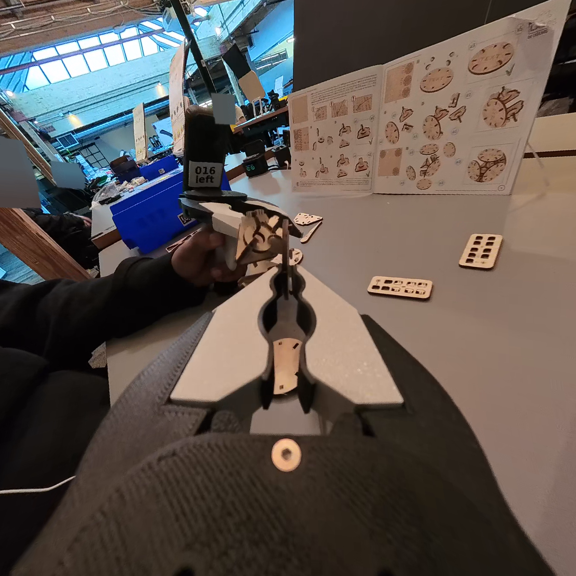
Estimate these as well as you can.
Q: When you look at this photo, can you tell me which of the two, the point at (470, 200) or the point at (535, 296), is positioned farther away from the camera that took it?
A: the point at (470, 200)
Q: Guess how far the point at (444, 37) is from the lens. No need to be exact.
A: 0.30 meters
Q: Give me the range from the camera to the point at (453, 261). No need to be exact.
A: 0.24 meters
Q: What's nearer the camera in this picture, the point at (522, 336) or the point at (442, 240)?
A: the point at (522, 336)
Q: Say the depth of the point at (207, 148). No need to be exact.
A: 0.27 meters
